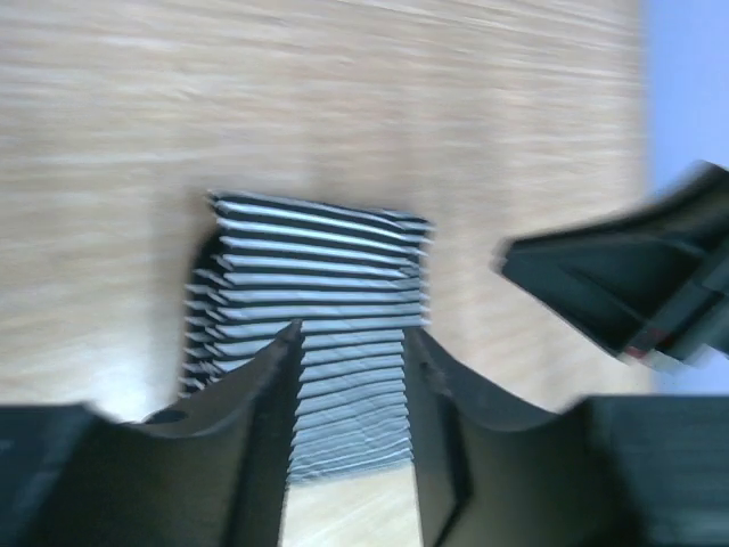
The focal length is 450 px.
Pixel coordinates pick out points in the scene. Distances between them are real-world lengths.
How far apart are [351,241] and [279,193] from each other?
59 millimetres

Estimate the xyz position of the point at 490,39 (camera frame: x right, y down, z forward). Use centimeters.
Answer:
(11.6, -22.0, 41.2)

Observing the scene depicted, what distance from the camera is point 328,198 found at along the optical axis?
325 mm

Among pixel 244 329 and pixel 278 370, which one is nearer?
pixel 278 370

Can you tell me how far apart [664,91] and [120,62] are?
2.214 ft

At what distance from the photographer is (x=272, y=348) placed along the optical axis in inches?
4.54

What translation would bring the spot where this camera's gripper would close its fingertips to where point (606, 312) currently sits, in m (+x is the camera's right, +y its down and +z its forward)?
(0.129, 0.001, 0.083)

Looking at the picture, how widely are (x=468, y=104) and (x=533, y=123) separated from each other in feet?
0.32

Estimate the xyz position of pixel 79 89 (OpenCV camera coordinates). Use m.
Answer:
(-0.153, -0.099, 0.236)

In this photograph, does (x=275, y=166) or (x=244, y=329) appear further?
(x=275, y=166)

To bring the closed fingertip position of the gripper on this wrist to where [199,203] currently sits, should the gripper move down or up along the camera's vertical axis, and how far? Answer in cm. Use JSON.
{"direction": "up", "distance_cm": 6.3}

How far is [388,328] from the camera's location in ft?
1.10

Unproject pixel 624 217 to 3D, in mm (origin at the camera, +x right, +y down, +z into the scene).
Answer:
(144, -33, 247)

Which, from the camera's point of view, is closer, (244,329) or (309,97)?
(244,329)

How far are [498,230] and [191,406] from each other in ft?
1.29

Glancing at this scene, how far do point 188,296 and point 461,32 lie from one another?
32.1cm

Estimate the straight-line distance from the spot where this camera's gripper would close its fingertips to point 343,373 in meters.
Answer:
0.17

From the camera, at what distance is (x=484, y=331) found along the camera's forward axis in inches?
16.97

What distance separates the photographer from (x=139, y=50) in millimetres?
251

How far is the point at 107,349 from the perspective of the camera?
0.821ft

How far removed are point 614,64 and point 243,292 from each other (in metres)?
0.53

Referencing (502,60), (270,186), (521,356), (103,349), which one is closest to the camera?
(103,349)

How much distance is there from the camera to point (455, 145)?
39.3cm

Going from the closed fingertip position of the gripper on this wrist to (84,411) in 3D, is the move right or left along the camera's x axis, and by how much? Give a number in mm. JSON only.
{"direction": "left", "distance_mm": 18}

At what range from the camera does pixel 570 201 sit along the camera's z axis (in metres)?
0.50

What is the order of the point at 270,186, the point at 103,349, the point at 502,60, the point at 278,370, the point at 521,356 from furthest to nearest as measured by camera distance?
the point at 521,356 > the point at 502,60 > the point at 270,186 > the point at 103,349 > the point at 278,370

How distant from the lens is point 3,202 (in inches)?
8.69
